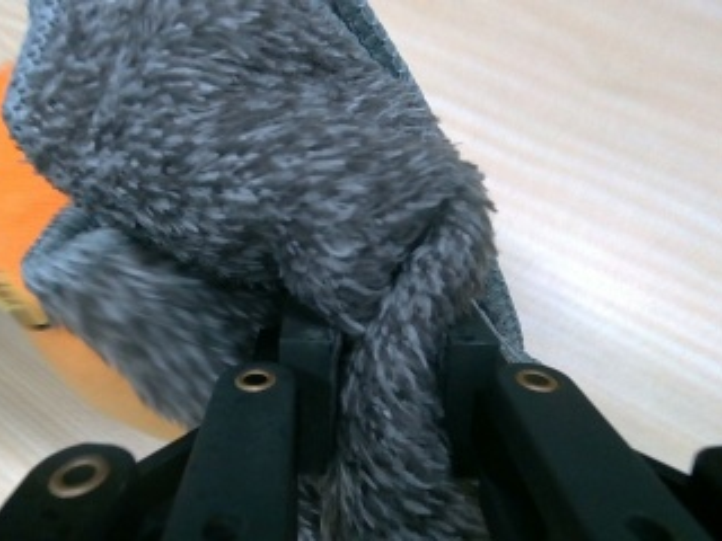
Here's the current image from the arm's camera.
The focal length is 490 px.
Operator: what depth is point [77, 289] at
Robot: Maybe 3.3in.
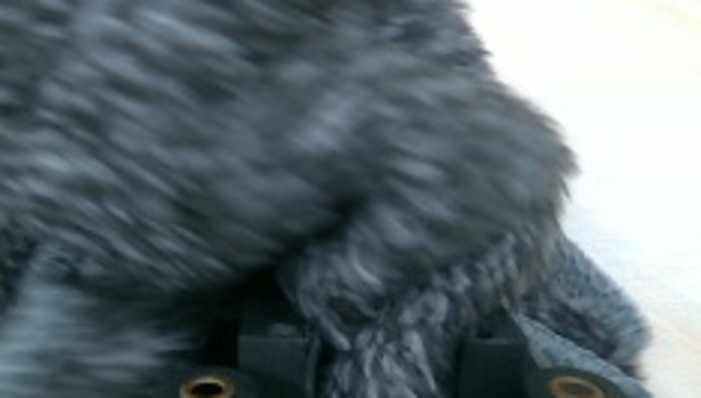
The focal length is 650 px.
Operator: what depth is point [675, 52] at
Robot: Maybe 5.9in.
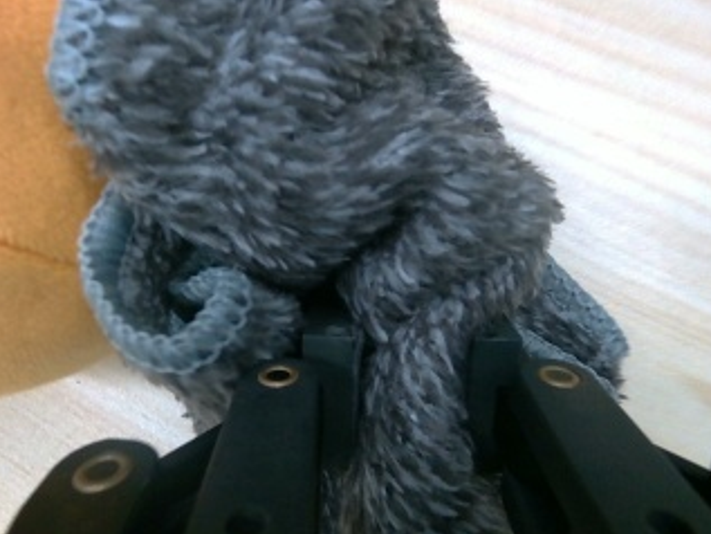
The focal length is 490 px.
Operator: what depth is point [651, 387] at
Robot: Maybe 4.6in.
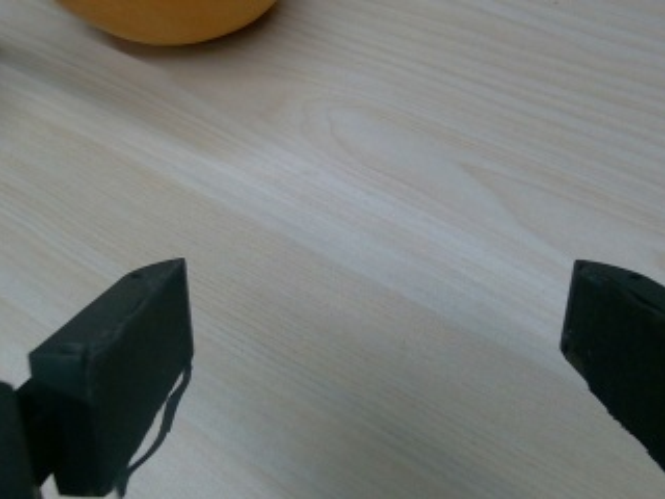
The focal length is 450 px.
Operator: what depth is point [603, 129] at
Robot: Maybe 8.3in.
